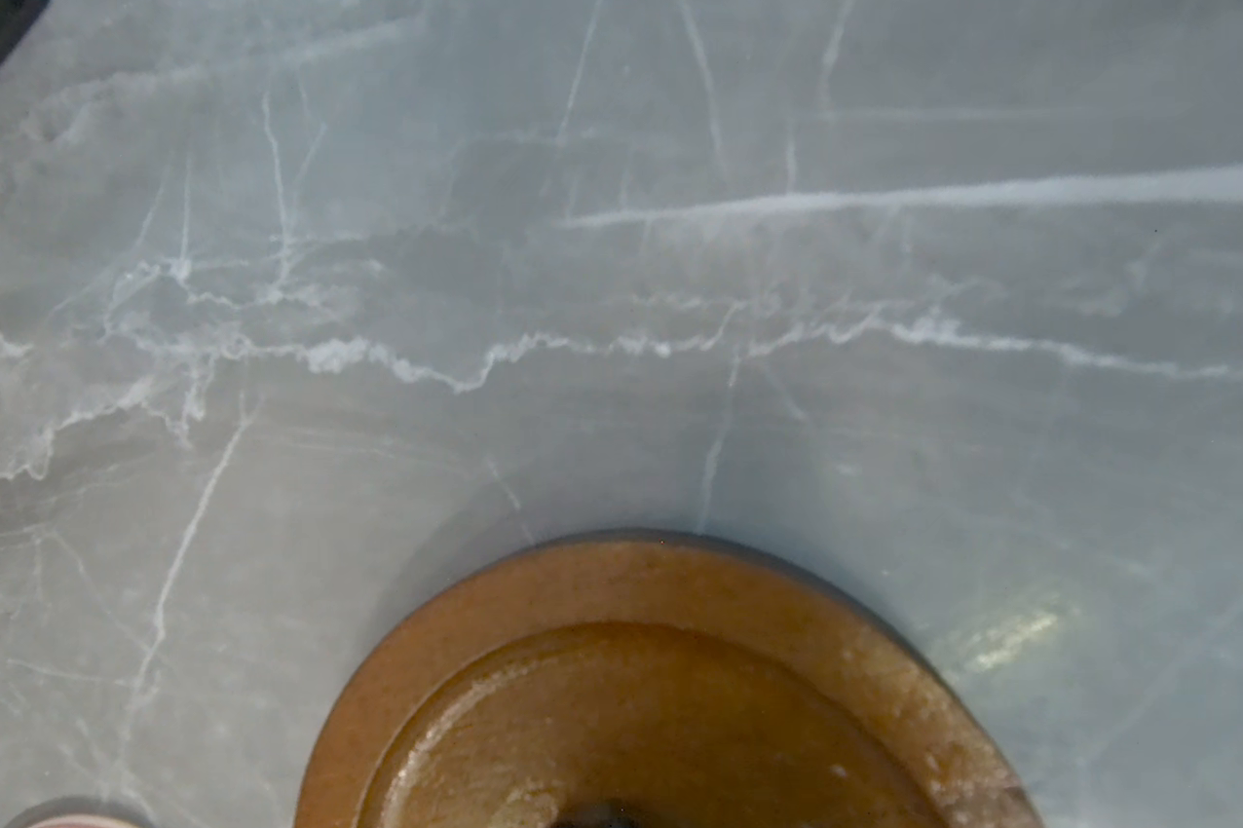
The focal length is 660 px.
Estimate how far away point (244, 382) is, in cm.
11.3
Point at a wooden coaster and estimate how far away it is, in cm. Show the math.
Pixel: (661, 680)
Edge pixels: (297, 811), (1033, 811)
Size in the image = 1033 − 297 = 736 px
Physical size ≈ 10.2 cm
Distance = focal length × physical size ÷ size in the image = 660 × 10.2 ÷ 736 = 9.1 cm
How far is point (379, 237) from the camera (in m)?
0.105
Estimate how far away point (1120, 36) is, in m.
0.080
